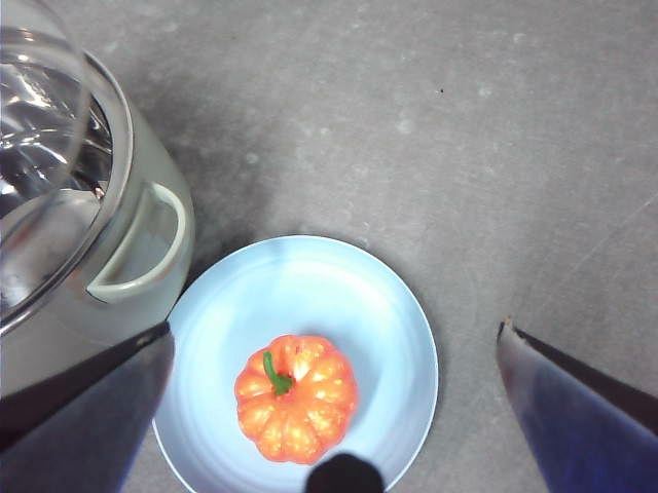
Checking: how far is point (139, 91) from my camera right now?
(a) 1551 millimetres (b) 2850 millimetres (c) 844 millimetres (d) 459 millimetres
d
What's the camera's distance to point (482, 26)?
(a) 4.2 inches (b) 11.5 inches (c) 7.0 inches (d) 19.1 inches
d
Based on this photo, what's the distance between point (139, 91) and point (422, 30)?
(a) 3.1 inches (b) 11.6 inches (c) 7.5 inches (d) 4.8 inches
b
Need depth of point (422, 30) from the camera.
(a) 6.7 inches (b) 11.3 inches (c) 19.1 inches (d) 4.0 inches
c
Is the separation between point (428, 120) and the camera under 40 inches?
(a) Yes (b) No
a
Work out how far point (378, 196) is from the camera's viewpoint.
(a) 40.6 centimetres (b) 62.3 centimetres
a
